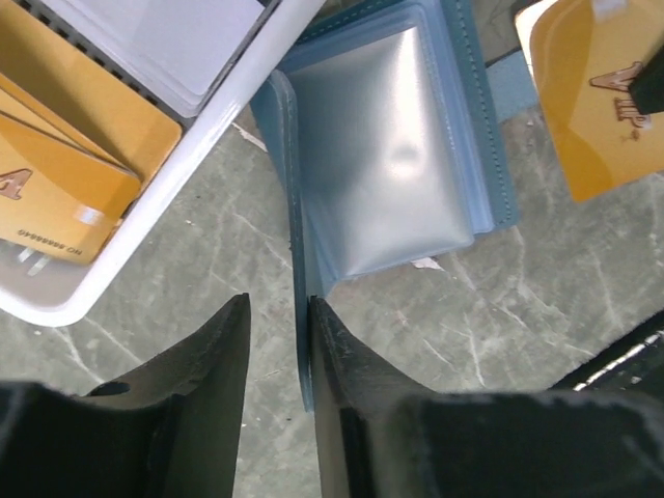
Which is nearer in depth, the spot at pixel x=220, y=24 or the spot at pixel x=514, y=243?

The nearer one is the spot at pixel x=220, y=24.

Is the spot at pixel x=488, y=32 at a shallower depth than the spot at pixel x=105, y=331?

yes

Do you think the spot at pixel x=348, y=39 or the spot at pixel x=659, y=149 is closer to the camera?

The spot at pixel x=348, y=39, I think.

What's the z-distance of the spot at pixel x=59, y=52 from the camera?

The depth is 14.8 cm.

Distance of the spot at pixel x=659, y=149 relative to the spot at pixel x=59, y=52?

I'd say 22.9 cm.

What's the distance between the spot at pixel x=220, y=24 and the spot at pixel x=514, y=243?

That's roughly 15.3 cm.

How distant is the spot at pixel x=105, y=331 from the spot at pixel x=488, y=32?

approx 22.2 cm

